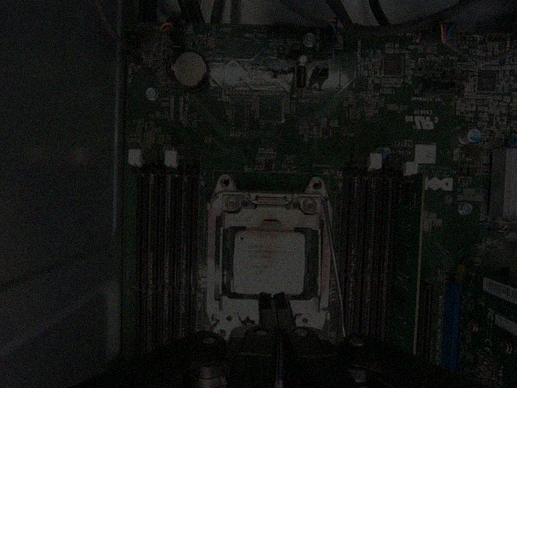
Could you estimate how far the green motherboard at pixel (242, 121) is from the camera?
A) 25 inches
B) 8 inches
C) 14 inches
B
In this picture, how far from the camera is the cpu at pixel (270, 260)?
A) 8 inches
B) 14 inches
A
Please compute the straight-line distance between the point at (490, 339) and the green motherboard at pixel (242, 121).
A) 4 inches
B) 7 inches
B
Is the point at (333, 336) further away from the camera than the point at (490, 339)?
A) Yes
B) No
A
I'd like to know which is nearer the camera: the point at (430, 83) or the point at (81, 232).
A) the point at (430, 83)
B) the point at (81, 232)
B
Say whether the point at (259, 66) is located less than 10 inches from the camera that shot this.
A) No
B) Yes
B
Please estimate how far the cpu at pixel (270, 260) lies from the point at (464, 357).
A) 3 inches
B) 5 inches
B
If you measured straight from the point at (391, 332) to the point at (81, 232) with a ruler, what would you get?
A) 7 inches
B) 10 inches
A
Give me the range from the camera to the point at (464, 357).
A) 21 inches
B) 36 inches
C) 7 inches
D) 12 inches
C
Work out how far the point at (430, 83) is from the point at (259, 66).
4 inches.
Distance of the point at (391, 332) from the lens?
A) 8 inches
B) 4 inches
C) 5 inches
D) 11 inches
A
